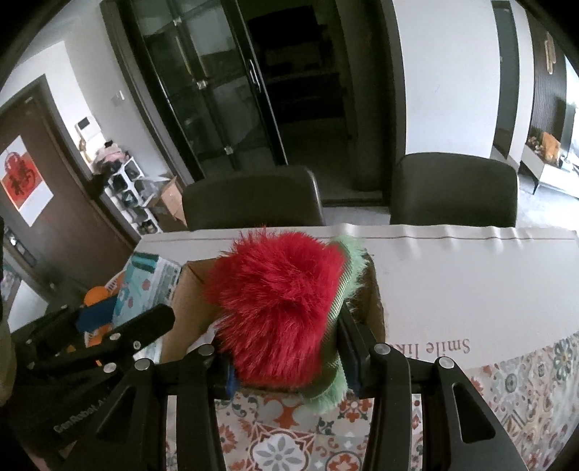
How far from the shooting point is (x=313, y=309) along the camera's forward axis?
7.7 centimetres

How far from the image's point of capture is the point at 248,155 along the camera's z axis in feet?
4.579

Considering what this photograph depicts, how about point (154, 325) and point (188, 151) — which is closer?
point (154, 325)

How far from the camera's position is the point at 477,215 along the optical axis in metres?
0.389

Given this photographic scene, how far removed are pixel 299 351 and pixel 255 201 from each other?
1.477 feet

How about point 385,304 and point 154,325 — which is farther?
point 385,304

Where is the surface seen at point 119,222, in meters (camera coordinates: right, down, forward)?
(-1.515, -0.237, 1.504)

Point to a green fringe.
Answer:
(353, 263)

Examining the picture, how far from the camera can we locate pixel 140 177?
1392mm

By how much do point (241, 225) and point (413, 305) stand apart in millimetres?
417

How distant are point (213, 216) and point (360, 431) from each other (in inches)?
21.66

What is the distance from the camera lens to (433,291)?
1.059 feet

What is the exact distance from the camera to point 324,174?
1.787 m

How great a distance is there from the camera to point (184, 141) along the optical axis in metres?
1.325

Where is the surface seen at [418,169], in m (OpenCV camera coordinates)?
(0.270, -0.172, 0.403)

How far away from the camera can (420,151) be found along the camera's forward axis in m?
1.021

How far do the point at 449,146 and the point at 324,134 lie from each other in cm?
156.6

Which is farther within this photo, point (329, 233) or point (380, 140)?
point (380, 140)
